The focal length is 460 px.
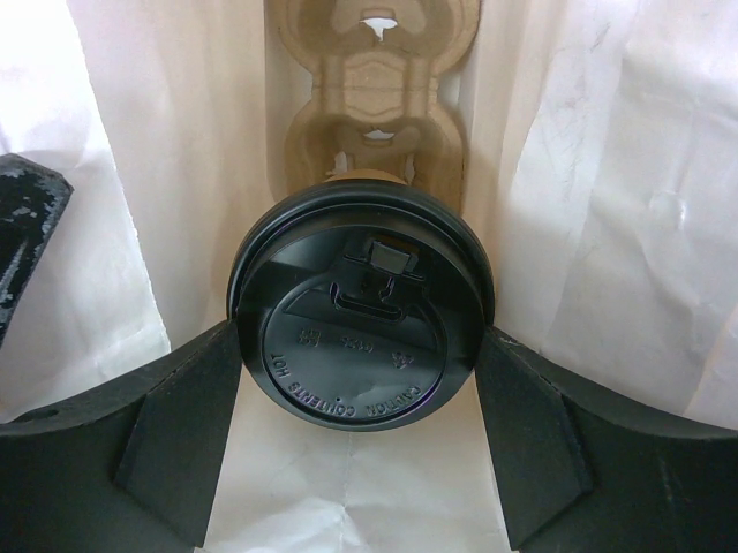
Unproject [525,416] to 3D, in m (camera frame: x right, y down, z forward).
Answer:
(0.036, 0.032, 0.101)

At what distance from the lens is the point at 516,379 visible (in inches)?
4.22

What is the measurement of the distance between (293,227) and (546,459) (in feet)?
0.302

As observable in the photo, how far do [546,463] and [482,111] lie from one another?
17.6cm

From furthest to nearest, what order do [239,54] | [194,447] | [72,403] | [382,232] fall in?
[239,54], [382,232], [194,447], [72,403]

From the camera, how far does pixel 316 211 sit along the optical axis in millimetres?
141

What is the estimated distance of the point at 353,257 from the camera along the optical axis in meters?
0.136

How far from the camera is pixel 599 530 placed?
0.073 m

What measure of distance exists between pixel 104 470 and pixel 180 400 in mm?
28

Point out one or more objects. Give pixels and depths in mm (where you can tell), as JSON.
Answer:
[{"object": "moulded-pulp carrier", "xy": [369, 82]}, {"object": "takeout coffee", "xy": [361, 305], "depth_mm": 140}]

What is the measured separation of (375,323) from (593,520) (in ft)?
0.266

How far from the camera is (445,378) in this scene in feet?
0.476

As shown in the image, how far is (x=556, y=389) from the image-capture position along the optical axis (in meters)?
0.088

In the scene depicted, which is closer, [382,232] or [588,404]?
[588,404]

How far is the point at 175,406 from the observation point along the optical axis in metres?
0.093

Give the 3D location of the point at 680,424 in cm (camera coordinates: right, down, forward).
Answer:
(4.7, 2.2, 6.7)

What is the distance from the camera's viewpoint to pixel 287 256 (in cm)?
13.5

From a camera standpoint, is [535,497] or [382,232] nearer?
[535,497]
